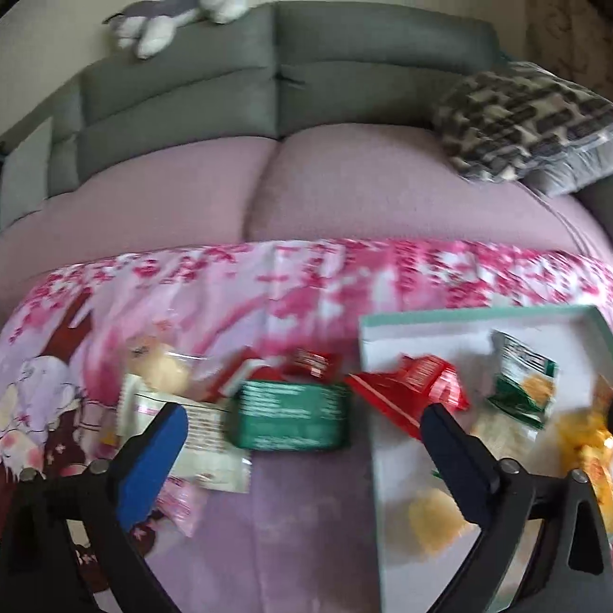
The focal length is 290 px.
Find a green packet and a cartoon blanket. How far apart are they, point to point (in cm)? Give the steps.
Green packet: at (275, 416), depth ≈ 16.4 cm
Cartoon blanket: at (294, 545), depth ≈ 14.6 cm
Offset in the image plane ≈ 8.9 cm
Depth offset = 16.4 − 14.6 = 1.8 cm
Distance = √(offset in the image plane² + depth offset²) = √(8.9² + 1.8²) = 9.1 cm
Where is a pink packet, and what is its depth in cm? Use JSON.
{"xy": [181, 499], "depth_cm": 15.0}
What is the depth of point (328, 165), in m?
0.460
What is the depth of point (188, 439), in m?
0.154
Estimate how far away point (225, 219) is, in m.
0.429
